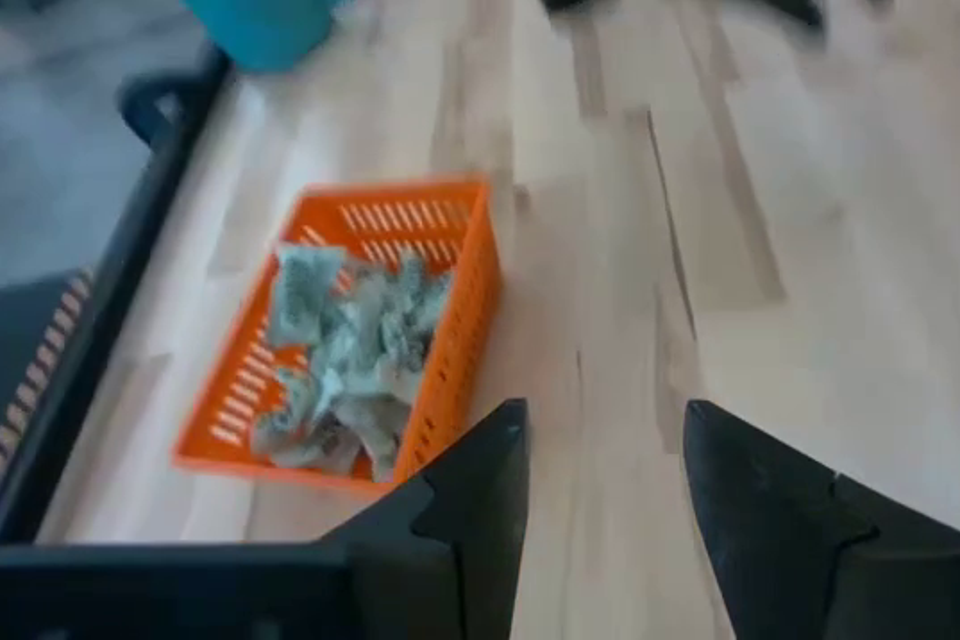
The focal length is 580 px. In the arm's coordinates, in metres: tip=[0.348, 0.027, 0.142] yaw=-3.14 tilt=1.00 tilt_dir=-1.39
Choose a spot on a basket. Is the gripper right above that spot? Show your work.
Basket: at (429, 218)
Going straight down, the gripper lands at: (681, 581)
Gap right in the picture ≈ -0.102 m
Gap up in the picture ≈ 0.170 m
Picture right, in the arm's axes = (cos(yaw), sin(yaw)) = (cos(-3.14), sin(-3.14)) = (-1.000, -0.002)
Picture up, in the arm's axes = (-sin(yaw), cos(yaw)) = (0.002, -1.000)
Move = gap right * picture right + gap up * picture up = -0.102 * (-1.000, -0.002) + 0.170 * (0.002, -1.000) = (0.102, -0.170) m
New position = tip + move = (0.348, 0.027) + (0.102, -0.170) = (0.450, -0.143) m
Length of the move = sqrt(0.102^2 + (-0.170)^2) = 0.198 m
Lined up (within 0.02 m)? 0.198 >= 0.02, so no
